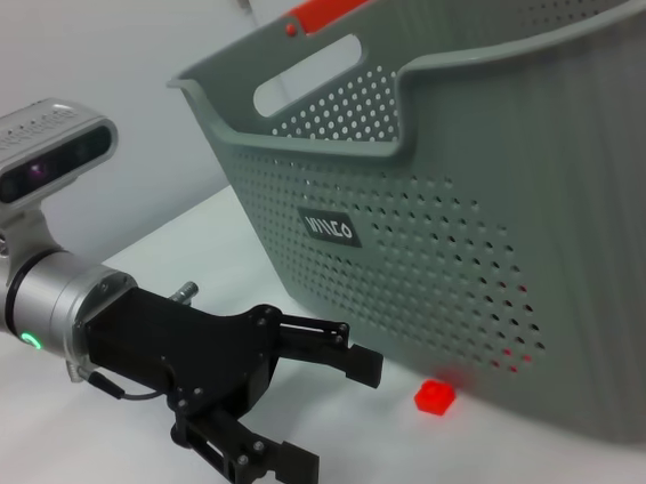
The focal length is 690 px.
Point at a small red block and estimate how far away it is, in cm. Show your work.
Position in the image: (436, 395)
Edge pixels: (425, 411), (444, 383)
Span in pixels = √((444 - 425)² + (411 - 383)²) = 34 px
Actual span ≈ 1.9 cm
Distance = focal length · actual span / span in pixels = 690 · 1.9 / 34 = 38.6 cm
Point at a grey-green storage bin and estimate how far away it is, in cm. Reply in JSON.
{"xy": [484, 261], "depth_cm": 30.0}
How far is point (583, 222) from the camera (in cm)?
25.2
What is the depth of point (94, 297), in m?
0.372
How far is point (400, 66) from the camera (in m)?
0.584
